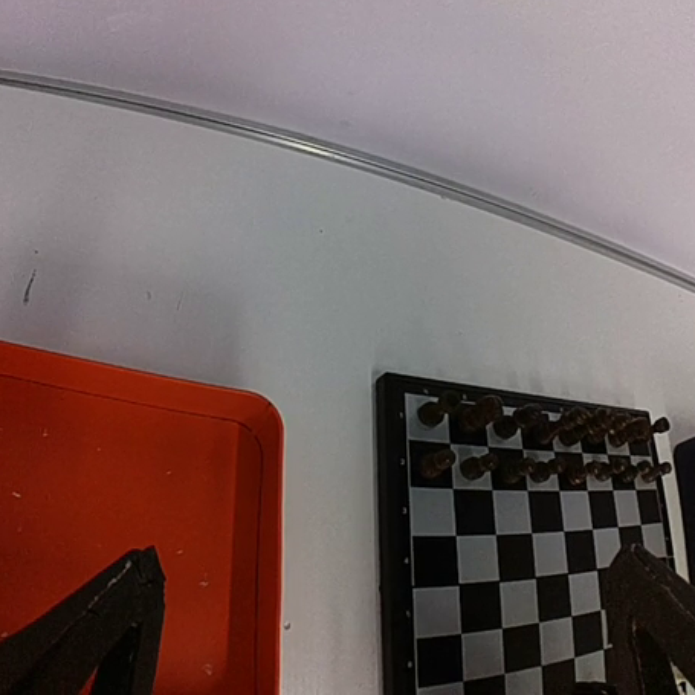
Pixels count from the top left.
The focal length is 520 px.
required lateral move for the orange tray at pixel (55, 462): left
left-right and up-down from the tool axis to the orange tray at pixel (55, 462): left: 183 mm and down: 88 mm
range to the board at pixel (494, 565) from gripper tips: 253 mm
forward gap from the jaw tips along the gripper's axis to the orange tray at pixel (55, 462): 121 mm
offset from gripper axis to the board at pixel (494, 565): right: 71 mm and down: 192 mm
